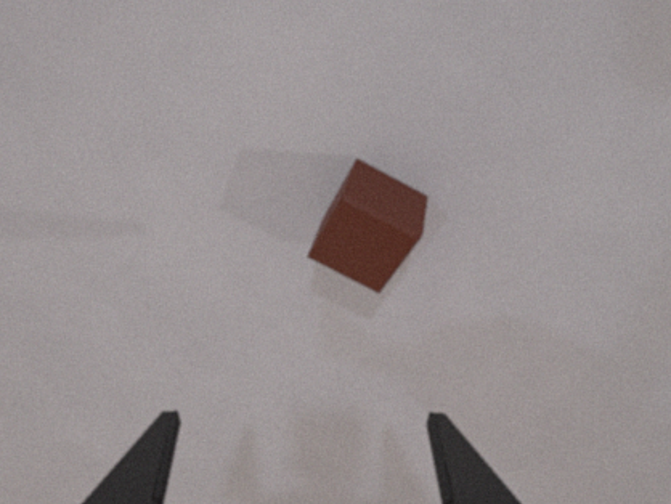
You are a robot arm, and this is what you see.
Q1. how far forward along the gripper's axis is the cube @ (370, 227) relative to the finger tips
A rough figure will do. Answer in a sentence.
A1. Along the gripper's pointing direction, the cube @ (370, 227) lies ahead of the fingertips by 0.06 m.

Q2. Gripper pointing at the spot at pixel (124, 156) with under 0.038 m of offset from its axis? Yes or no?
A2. No

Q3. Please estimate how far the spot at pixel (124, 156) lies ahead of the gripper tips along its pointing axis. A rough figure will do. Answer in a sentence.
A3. Measured along the approach axis, the fingertips are short of the spot at pixel (124, 156) by 0.11 m.

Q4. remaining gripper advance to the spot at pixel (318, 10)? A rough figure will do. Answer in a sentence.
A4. The fingertips would draw level with the spot at pixel (318, 10) after a forward move of 0.09 m.

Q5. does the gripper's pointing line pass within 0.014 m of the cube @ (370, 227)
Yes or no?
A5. No

